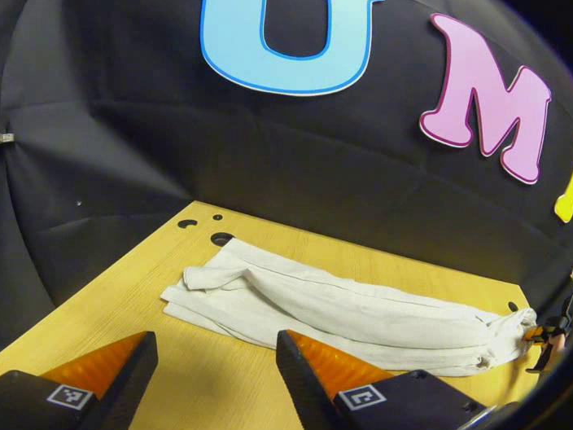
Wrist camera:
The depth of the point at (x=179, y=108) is 45.0 centimetres.
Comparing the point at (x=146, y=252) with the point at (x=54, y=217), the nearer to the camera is the point at (x=146, y=252).
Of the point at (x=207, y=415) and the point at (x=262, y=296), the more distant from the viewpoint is the point at (x=262, y=296).
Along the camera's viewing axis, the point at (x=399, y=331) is 36.2 centimetres out.
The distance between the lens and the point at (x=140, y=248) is 41.1 centimetres.
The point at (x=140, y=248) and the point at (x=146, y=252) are 2.0 centimetres apart.
